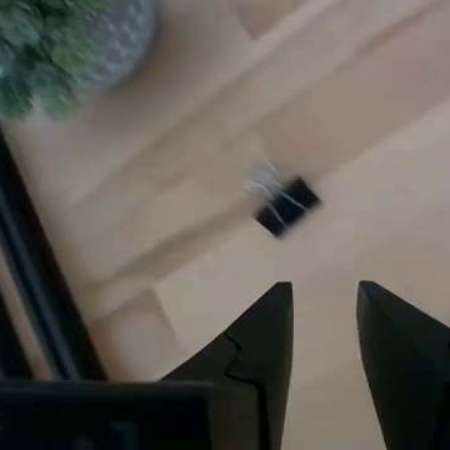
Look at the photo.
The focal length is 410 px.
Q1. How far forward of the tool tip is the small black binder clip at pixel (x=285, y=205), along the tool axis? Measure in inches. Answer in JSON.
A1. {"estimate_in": 4.6}

